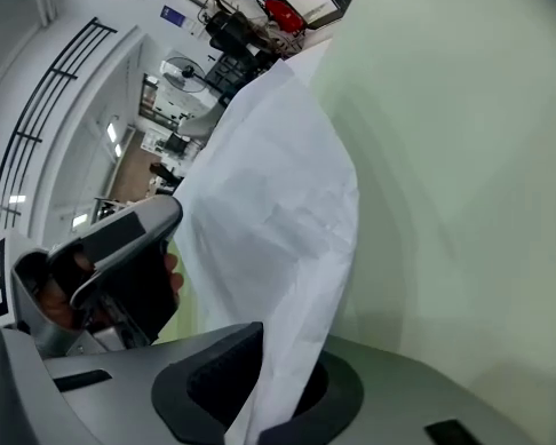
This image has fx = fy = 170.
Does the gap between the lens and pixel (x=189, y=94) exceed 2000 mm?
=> Yes
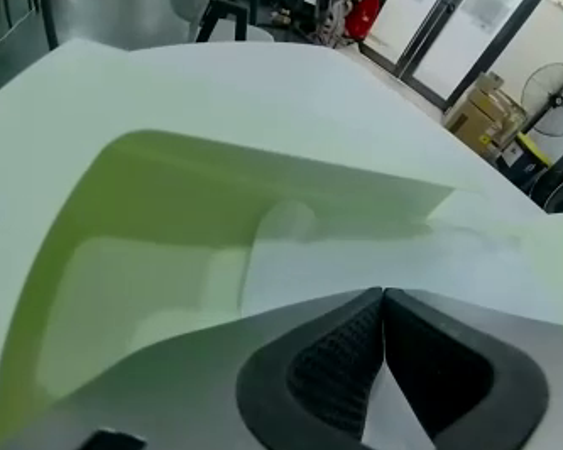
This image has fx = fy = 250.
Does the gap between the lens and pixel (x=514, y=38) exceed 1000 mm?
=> Yes
